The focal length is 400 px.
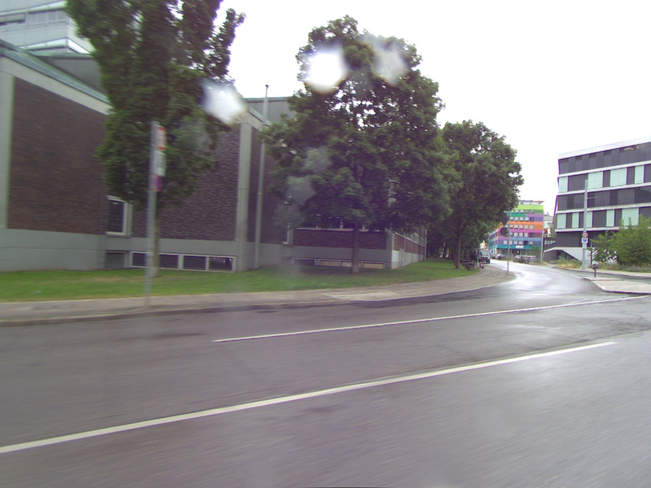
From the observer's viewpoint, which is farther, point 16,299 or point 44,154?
point 44,154

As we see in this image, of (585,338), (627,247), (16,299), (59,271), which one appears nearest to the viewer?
(585,338)

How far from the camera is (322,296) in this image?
1268cm

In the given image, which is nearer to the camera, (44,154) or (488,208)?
(44,154)

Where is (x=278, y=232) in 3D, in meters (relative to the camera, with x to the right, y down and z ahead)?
(-3.06, -0.75, 26.55)

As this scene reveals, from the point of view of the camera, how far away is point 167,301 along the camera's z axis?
10784mm

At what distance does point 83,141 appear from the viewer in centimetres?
2093

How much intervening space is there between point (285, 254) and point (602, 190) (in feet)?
232

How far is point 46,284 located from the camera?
43.0ft

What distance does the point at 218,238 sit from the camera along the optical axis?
22.1 metres

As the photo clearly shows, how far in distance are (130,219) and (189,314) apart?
1629cm

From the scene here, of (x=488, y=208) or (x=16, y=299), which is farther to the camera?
(x=488, y=208)

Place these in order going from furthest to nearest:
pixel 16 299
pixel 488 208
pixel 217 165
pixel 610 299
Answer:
pixel 488 208 → pixel 217 165 → pixel 610 299 → pixel 16 299

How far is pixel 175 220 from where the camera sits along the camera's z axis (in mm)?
22860

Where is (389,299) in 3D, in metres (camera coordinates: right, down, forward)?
(2.14, 1.76, 13.20)

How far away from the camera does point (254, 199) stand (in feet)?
73.3

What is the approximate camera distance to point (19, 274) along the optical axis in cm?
1606

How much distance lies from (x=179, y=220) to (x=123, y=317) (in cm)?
1428

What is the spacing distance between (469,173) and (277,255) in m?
14.9

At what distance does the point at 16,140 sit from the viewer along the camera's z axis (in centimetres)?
1779

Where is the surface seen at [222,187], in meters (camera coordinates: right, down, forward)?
(-5.54, -2.96, 22.15)

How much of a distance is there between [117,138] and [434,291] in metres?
13.2

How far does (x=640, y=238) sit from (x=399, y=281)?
41.6m
